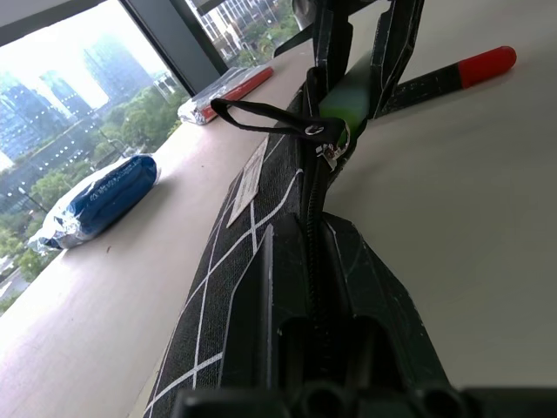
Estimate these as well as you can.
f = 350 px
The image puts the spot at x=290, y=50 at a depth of 71.8 centimeters.
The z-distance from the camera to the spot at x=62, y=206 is 46.0 centimeters.
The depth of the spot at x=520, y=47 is 23.1 centimeters.
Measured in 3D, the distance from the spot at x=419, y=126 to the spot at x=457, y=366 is 16.2 centimeters.
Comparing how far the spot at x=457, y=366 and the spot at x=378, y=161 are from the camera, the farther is the spot at x=378, y=161.
